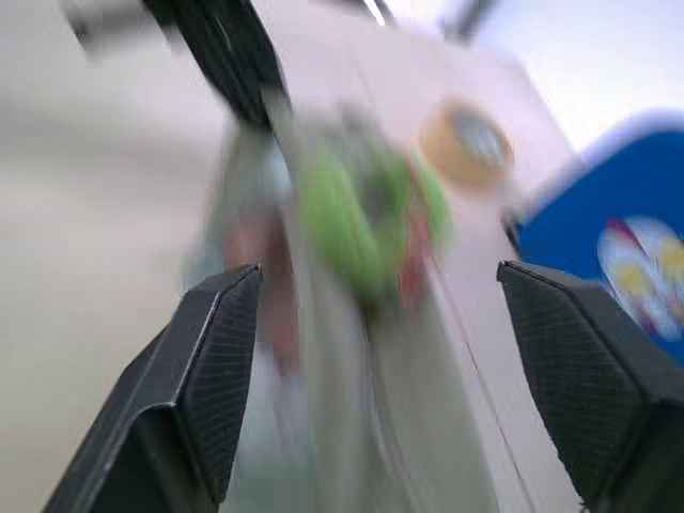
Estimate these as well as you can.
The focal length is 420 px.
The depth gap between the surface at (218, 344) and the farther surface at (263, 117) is 11.7 centimeters.
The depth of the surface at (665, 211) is 32.1 centimeters.
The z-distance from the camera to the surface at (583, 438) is 6.9 centimeters.
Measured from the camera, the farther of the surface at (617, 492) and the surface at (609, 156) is the surface at (609, 156).
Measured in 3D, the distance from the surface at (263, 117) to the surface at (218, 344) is 14.0 centimeters.
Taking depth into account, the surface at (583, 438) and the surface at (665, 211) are 33.5 centimeters apart.
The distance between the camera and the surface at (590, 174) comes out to 37.0 centimeters.
